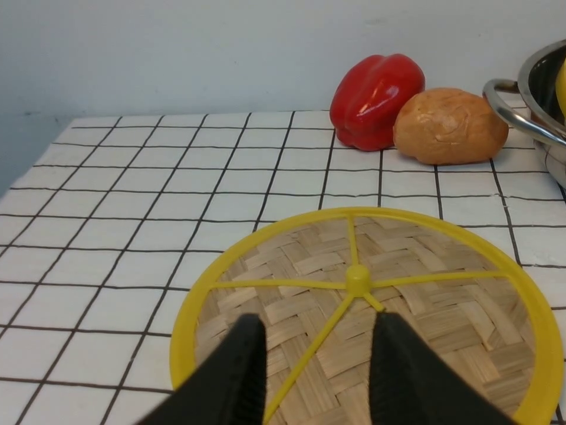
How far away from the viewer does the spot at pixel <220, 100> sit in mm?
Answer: 594 mm
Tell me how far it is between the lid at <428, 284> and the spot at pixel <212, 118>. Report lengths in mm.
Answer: 358 mm
